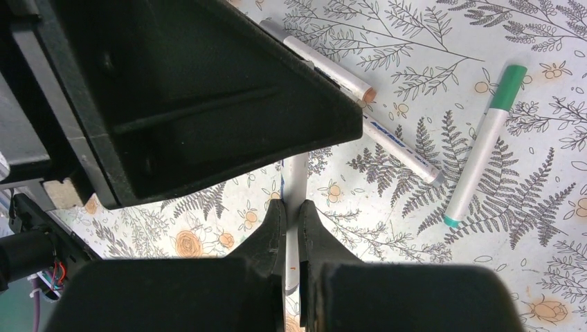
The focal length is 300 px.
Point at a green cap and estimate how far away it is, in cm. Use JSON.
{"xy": [512, 77], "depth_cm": 20.3}
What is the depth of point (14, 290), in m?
0.504
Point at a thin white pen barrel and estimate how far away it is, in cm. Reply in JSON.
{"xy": [457, 210], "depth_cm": 22.5}
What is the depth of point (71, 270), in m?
0.429
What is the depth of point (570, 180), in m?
0.206
